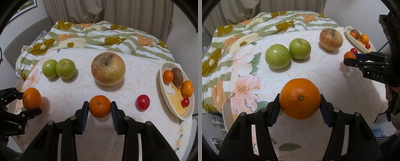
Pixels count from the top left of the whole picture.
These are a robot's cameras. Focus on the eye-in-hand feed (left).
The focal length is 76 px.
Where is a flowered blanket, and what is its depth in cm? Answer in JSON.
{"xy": [99, 36], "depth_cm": 62.3}
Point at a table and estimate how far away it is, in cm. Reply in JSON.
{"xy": [74, 89], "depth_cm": 17.7}
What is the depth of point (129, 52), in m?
0.471
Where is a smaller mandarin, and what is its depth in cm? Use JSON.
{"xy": [99, 106], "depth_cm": 10.4}
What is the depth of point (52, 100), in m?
0.165
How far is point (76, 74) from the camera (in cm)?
19.9
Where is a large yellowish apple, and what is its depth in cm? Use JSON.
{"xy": [108, 70], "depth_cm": 13.0}
